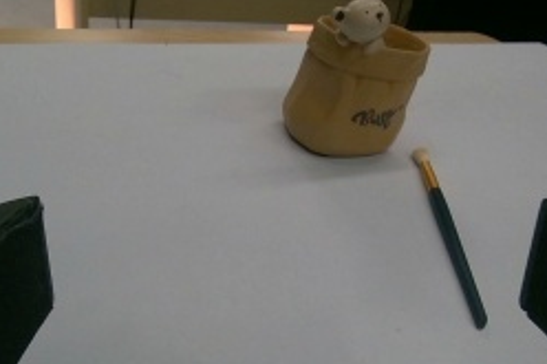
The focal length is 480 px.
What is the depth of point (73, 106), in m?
0.326
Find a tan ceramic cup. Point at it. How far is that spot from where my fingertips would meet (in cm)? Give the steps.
Where the fingertips would meet: at (277, 213), depth ~ 11.2 cm
Tan ceramic cup: at (345, 104), depth ~ 30.3 cm
Ahead = object depth - fingertip depth = 30.3 - 11.2 = 19.1 cm
Right of the fingertips ~ 6.0 cm
Down from the fingertips ~ -6.5 cm
Distance = sqrt(ahead**2 + right**2 + down**2) = sqrt(19.1**2 + 6.0**2 + (-6.5)**2) = 21.0 cm
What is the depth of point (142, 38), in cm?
51.4
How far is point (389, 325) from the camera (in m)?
0.214
